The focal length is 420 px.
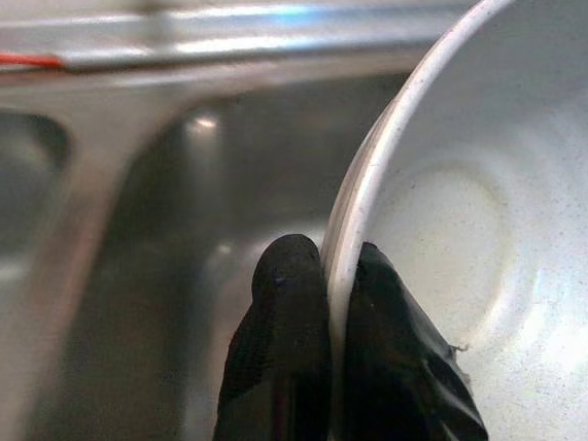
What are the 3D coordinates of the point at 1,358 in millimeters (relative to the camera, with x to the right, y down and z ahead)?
(-103, 48, 144)

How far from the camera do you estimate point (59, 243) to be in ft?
0.609

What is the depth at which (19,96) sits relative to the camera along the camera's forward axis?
29.6cm

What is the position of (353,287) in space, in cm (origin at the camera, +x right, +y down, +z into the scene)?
(1.0, 1.2, 7.3)

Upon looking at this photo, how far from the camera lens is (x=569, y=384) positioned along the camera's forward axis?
0.152m

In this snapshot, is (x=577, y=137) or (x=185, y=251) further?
(x=185, y=251)

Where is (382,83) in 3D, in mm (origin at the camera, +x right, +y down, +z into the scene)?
(65, -100, 306)

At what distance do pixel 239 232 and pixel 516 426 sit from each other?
228 mm

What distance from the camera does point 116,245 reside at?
0.198 meters

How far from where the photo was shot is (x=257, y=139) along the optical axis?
305 mm

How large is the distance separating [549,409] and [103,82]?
1.078 feet

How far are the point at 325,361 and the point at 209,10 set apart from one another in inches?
13.78

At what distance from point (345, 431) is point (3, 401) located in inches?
4.80

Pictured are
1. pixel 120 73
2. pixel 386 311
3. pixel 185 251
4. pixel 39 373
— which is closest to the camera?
pixel 386 311

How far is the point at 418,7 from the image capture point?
0.349 m

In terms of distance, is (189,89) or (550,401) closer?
(550,401)

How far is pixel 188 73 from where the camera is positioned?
0.314m

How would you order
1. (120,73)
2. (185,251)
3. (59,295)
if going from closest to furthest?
1. (59,295)
2. (185,251)
3. (120,73)

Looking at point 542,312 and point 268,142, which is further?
point 268,142

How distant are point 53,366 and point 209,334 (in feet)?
0.520

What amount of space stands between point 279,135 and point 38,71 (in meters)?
0.201

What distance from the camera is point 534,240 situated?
0.153m

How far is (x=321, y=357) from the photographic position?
2.38 inches
